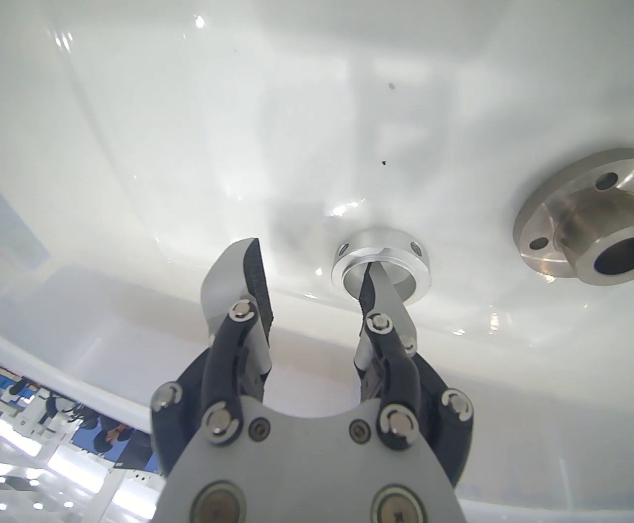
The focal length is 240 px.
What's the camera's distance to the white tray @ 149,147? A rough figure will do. around 112 mm
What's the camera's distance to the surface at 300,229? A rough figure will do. around 126 mm
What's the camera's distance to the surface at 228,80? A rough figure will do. around 84 mm
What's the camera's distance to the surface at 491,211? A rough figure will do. around 94 mm
